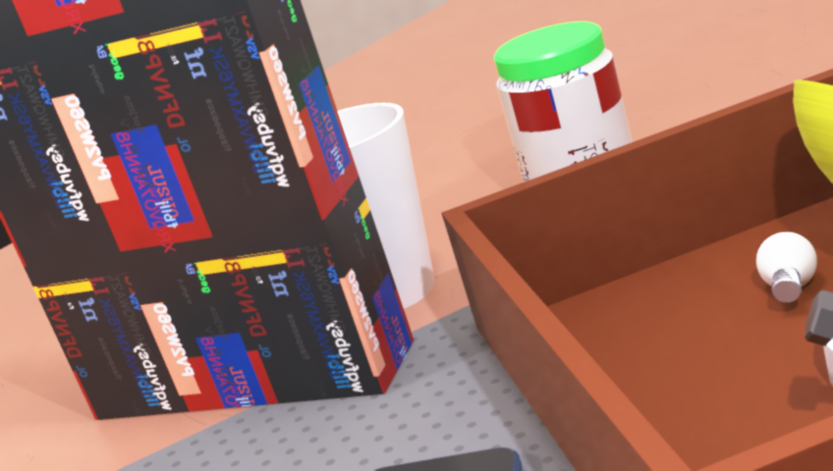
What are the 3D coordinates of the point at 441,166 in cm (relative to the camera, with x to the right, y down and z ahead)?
(2.0, -5.6, 93.6)

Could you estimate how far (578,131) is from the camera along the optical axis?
2.403 ft

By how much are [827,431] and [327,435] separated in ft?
0.98

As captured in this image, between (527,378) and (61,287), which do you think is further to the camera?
(61,287)

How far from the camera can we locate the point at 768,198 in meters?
0.67

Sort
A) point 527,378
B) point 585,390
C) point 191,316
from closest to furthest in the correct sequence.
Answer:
point 585,390 → point 527,378 → point 191,316

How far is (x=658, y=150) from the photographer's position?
0.64m

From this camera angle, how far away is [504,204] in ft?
2.08

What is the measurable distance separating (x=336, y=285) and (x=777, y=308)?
0.22m

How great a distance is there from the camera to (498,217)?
635 millimetres

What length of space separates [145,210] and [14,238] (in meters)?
0.09

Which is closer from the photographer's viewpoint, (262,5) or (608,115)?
(262,5)

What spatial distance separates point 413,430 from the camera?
23.13 inches

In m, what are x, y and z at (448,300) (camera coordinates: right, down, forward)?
(0.020, 0.040, 0.711)

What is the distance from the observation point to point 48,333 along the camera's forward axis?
33.65 inches

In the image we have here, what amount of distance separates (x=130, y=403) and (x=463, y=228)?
0.761 ft

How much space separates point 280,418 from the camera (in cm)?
63.8
